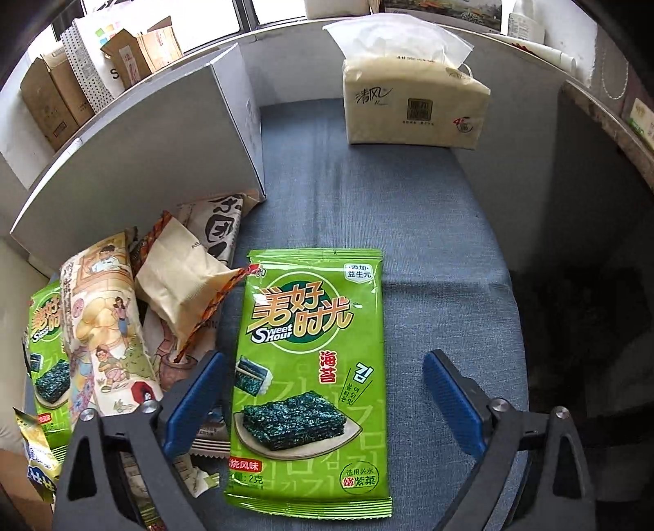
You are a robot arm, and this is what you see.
Which one's nearer, the tissue pack at (413, 97) or the flat green seaweed packet at (310, 380)?
the flat green seaweed packet

What's the depth to the surface at (186, 424)? Roughly is fine. Spell it out.
three inches

Work out how far the white box at (143, 155) is from the camera's viewpoint. Roughly is fine. Spell it out.
five inches

From the viewpoint of this shot, is the surface at (321, 119) under 14 inches away? True or false?
true

